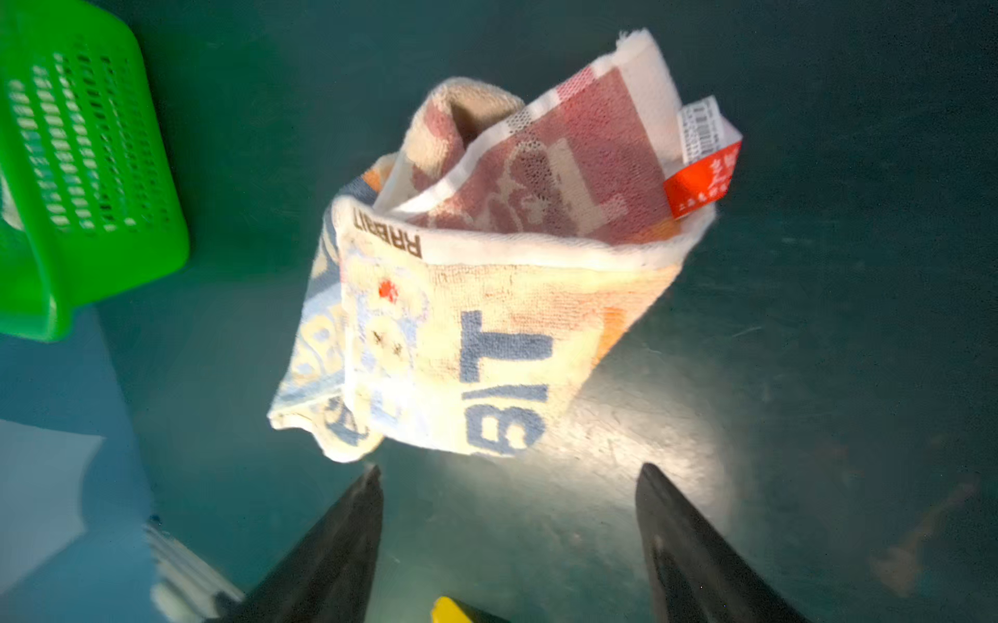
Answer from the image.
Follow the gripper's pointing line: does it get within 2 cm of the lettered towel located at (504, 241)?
Nope.

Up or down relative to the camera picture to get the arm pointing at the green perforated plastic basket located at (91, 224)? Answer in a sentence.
The answer is up.

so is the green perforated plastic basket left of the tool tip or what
Yep.

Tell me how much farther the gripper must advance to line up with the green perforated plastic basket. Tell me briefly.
Approximately 18.9 cm.

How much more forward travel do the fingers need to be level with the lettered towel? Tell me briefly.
5.7 cm more.

